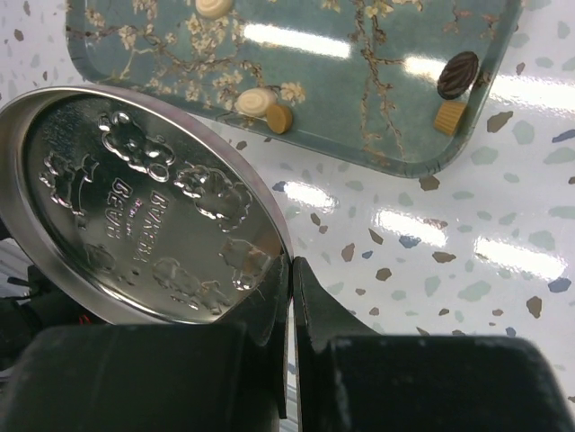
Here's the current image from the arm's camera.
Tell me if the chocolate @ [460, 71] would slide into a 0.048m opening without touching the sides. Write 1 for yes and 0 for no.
1
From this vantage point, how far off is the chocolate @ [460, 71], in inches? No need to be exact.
around 10in
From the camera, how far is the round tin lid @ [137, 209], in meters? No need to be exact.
around 0.16m
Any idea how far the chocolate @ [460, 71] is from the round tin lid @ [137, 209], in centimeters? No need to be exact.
around 24cm
